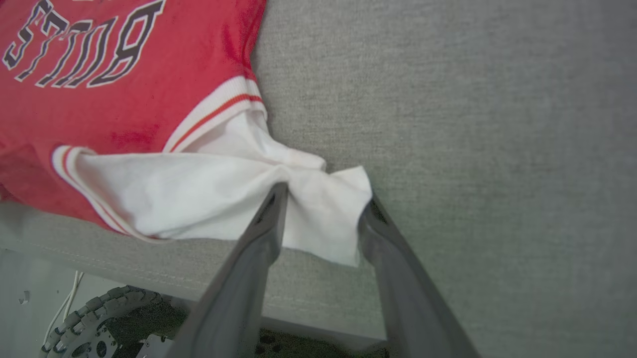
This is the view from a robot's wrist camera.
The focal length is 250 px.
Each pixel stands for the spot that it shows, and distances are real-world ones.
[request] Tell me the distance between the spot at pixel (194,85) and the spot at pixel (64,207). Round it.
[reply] roughly 13 centimetres
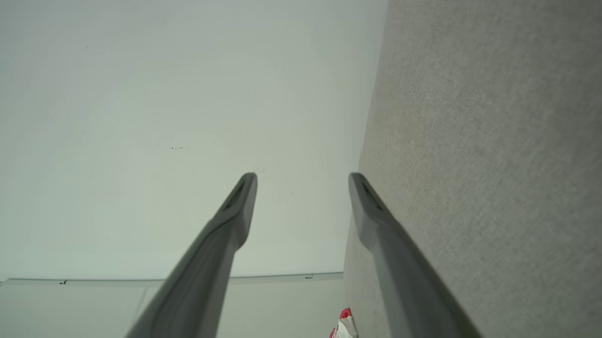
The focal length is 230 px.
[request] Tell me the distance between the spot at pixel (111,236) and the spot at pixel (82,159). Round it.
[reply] roughly 42 centimetres
